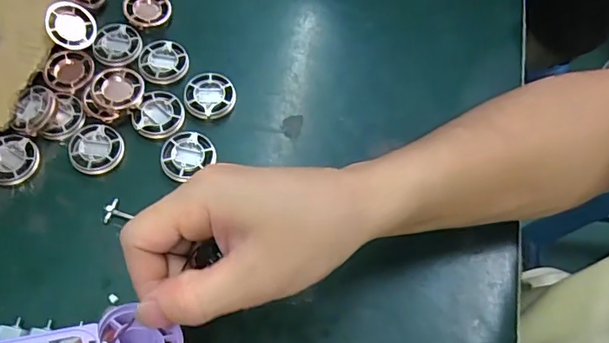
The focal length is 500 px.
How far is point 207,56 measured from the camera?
0.41m

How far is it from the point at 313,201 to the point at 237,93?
187 millimetres

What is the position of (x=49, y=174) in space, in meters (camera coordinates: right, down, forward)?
(-0.189, 0.002, 0.351)

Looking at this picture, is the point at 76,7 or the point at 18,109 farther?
the point at 76,7

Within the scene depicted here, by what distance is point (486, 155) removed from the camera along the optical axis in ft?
0.94

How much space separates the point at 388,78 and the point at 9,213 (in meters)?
0.31

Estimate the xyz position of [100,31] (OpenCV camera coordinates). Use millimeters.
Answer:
(-168, -114, 404)

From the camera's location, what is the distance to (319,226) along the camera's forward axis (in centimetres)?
22.4

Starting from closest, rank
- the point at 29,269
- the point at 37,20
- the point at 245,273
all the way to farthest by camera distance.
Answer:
1. the point at 245,273
2. the point at 29,269
3. the point at 37,20

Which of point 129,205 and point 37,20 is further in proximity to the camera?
point 37,20

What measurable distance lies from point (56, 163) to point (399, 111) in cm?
26.5

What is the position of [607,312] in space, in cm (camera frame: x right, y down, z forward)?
(18.9, 9.0, 33.4)

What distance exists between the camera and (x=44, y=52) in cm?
38.3

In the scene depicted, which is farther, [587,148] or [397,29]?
[397,29]

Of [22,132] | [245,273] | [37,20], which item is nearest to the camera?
[245,273]

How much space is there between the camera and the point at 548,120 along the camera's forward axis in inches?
12.46

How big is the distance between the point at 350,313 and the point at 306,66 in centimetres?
20.6

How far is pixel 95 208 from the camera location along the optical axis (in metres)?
0.34

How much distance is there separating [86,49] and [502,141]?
1.027ft

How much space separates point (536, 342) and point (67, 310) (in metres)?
0.32

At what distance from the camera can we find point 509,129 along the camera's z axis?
30.3cm

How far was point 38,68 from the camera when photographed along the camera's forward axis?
0.38m

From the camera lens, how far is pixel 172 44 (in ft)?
1.32
